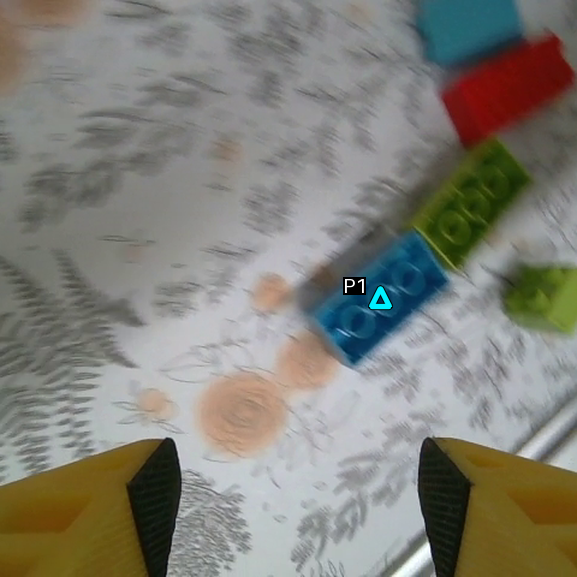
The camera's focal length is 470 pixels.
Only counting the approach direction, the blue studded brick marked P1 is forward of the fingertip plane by 12.5 cm.
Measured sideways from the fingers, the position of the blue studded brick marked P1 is 4.0 cm right.
